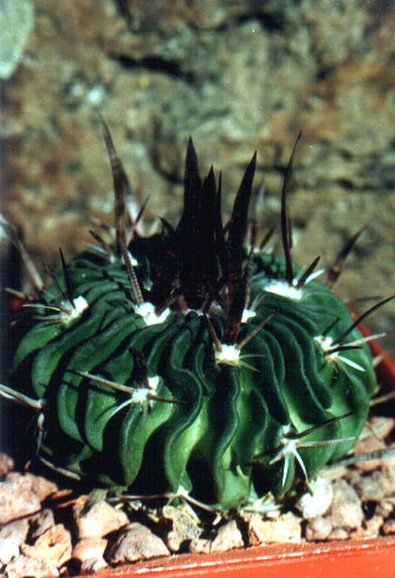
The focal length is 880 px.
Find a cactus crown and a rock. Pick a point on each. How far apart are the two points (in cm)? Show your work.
Cactus crown: pixel (194, 357), depth: about 16.7 cm
Rock: pixel (137, 545), depth: about 16.9 cm
Gap in the image plane: about 3.8 cm
Depth gap = 16.9 - 16.7 = 0.2 cm
Total distance = sqrt(gap in the image plane^2 + depth gap^2) = sqrt(3.8^2 + 0.2^2) = 3.8 cm
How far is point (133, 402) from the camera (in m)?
0.163
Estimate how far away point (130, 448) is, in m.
0.164
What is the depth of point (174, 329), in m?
0.174
